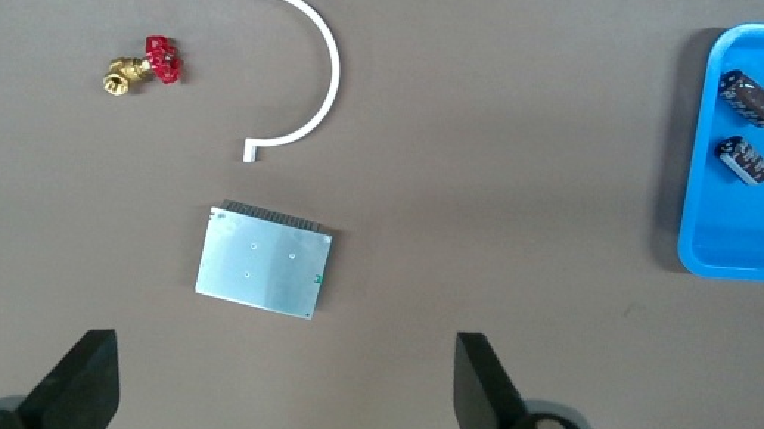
- fingertips to the grey box near x=263, y=255: 446 millimeters
